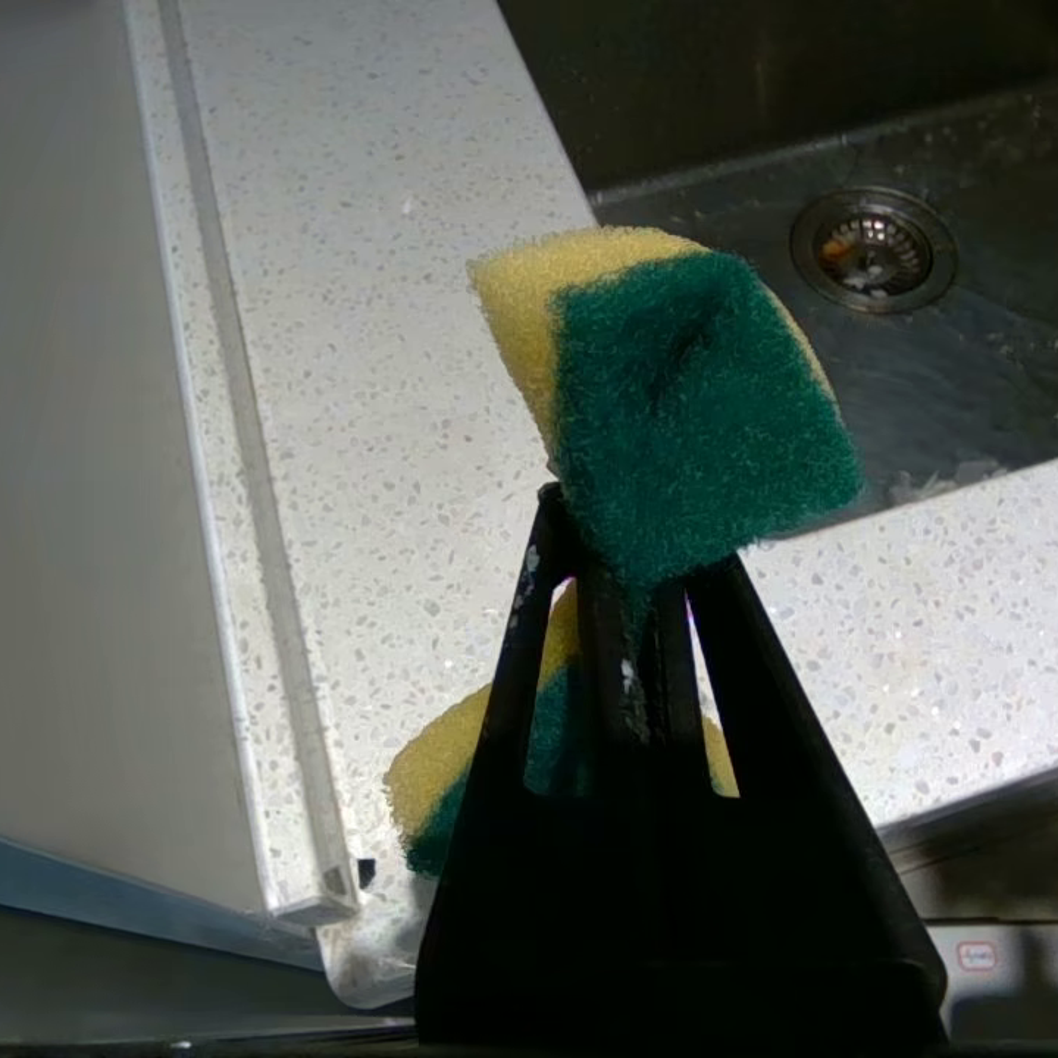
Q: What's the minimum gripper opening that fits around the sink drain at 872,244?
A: 0.118 m
